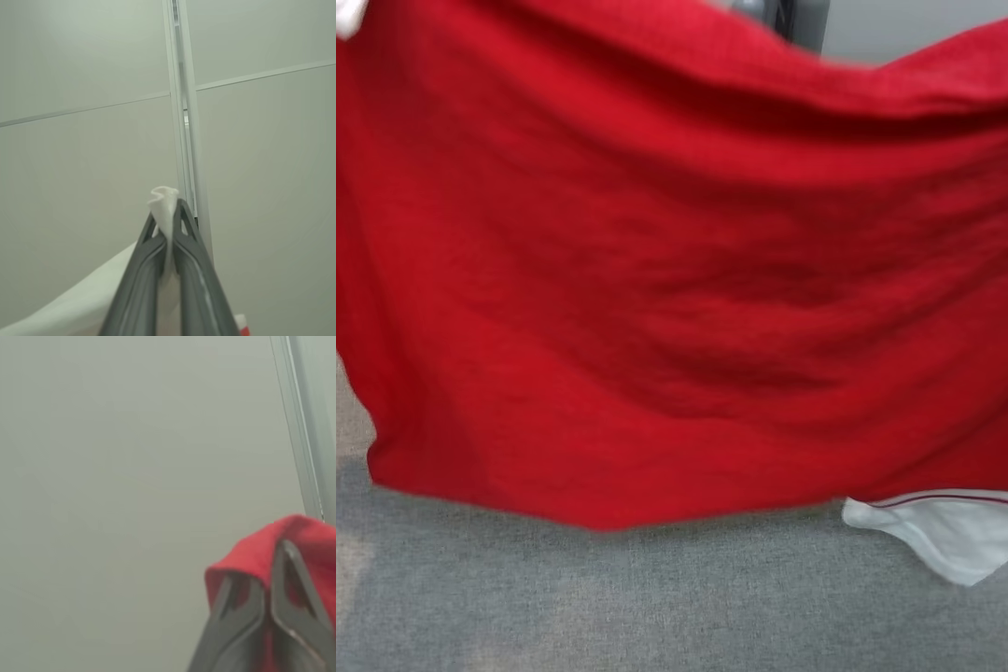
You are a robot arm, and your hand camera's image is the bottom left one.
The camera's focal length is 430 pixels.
- camera range to pixel column 318, row 427: 66 centimetres
- pixel column 76, row 618 depth value: 60 centimetres
- line length pixel column 43, row 624 to pixel column 94, row 584: 8 centimetres
- distance camera to pixel column 48, row 587: 60 centimetres
- pixel column 275, row 464 z-depth: 66 centimetres
- depth reading for pixel column 134, row 347: 64 centimetres
